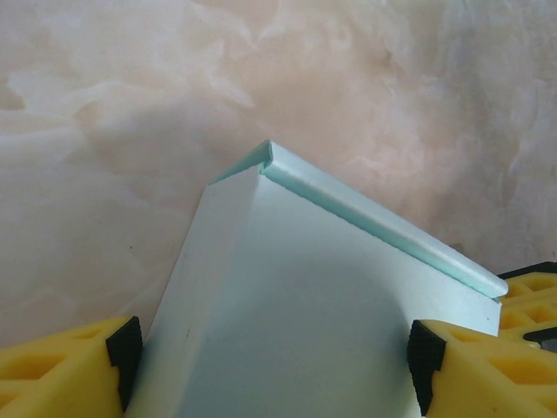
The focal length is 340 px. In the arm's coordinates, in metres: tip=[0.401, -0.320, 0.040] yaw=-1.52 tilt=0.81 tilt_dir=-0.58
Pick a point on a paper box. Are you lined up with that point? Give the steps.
Paper box: pixel (313, 288)
Going straight down, the gripper lands at: (275, 336)
Gap right in the picture ~ -0.001 m
Gap up in the picture ~ 0.014 m
Picture right, in the arm's axes = (cos(yaw), sin(yaw)) = (cos(-1.52), sin(-1.52)) = (0.051, -0.999)
Picture up, in the arm's axes = (-sin(yaw), cos(yaw)) = (0.999, 0.051)
Move = gap right * picture right + gap up * picture up = -0.001 * (0.051, -0.999) + 0.014 * (0.999, 0.051) = (0.014, 0.002) m
Goal = tip + move = (0.401, -0.320) + (0.014, 0.002) = (0.415, -0.318) m
Length of the move = sqrt(0.014**2 + 0.002**2) = 0.014 m
Lined up (within 0.02 m)? 0.014 < 0.02, so yes
